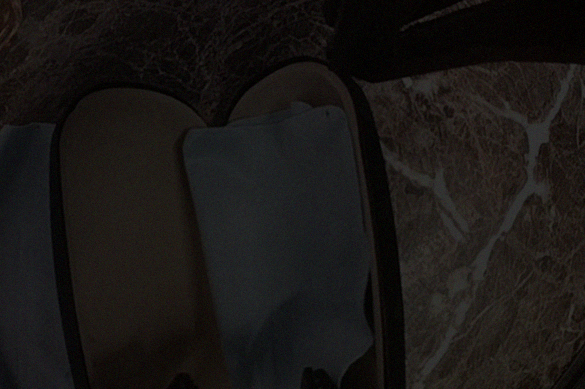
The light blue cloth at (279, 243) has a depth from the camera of 0.117 metres.
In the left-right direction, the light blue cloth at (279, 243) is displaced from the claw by 0.009 metres to the right.
